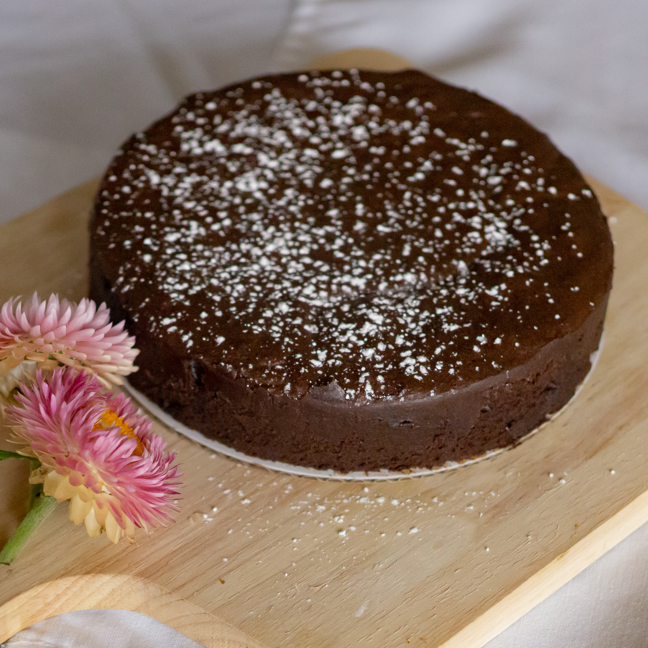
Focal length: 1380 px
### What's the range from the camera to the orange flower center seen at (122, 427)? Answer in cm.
The camera is 47.8 centimeters from the orange flower center seen at (122, 427).

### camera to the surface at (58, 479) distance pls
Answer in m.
Close to 0.465 meters.

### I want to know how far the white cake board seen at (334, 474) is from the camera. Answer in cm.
Estimated at 52.2 centimeters.

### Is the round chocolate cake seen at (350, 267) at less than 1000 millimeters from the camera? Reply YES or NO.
YES

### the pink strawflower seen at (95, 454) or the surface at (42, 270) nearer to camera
The pink strawflower seen at (95, 454), by the look of it.

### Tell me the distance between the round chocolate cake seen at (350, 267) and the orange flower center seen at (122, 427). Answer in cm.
Somewhere around 11.7 centimeters.

